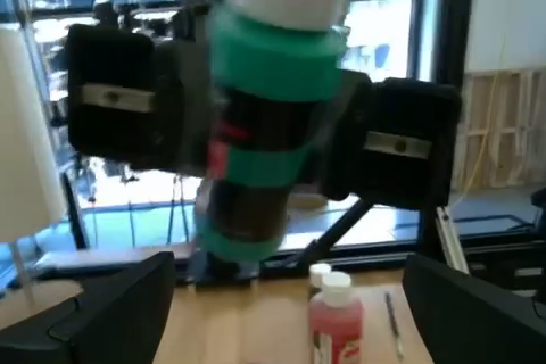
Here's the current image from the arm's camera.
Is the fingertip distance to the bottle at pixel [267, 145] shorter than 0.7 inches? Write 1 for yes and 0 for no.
0
